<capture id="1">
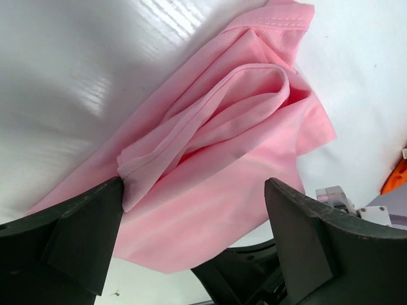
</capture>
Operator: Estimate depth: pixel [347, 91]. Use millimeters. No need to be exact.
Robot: 257 mm
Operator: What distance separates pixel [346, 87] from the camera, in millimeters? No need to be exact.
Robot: 252 mm
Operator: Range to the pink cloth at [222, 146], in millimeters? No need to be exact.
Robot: 155 mm
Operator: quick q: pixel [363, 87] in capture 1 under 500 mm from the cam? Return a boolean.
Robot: true
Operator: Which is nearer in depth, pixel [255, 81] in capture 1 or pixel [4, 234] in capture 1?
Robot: pixel [4, 234] in capture 1
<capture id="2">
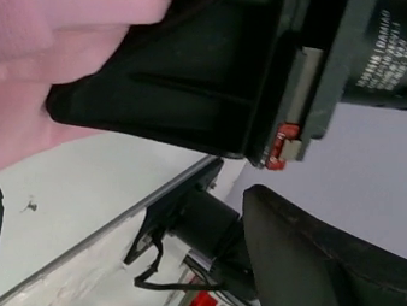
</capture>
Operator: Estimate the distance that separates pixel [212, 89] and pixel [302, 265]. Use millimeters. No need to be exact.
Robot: 98 mm
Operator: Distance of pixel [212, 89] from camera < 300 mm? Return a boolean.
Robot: true
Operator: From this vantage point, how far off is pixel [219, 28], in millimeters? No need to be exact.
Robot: 177 mm
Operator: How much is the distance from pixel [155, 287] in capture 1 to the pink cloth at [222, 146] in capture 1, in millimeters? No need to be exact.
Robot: 272 mm
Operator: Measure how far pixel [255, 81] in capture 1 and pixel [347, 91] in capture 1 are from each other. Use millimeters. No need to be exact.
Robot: 156 mm
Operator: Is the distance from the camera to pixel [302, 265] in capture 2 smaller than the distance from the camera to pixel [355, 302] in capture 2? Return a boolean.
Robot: false
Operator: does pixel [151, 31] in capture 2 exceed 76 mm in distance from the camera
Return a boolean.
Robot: true
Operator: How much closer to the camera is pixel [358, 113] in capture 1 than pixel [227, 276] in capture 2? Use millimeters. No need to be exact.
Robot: 189 mm
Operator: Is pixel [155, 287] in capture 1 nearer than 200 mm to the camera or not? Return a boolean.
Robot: false
